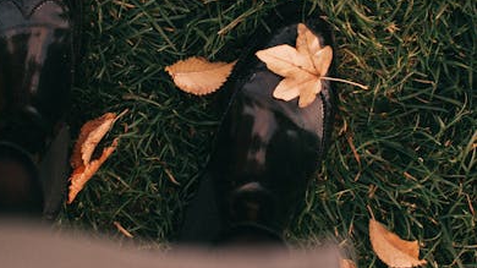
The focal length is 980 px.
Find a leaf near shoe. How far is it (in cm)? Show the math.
Location: (299, 66)
Opposite edges: (290, 99), (306, 26)
Span in pixels = √((306 - 290)² + (99 - 26)²) = 75 px
Physical span ≈ 6.6 cm
Distance = focal length · physical span / span in pixels = 980 · 6.6 / 75 = 86.2 cm
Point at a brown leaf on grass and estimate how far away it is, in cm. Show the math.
Location: (87, 152)
Opposite edges: (67, 202), (107, 113)
Span in pixels = √((107 - 67)² + (202 - 113)²) = 98 px
Physical span ≈ 8.6 cm
Distance = focal length · physical span / span in pixels = 980 · 8.6 / 98 = 86.0 cm
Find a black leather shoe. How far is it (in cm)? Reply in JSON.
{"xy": [27, 63], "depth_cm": 85.8}
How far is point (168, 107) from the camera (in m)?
0.871
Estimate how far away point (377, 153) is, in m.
0.880
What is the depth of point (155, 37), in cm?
87.0
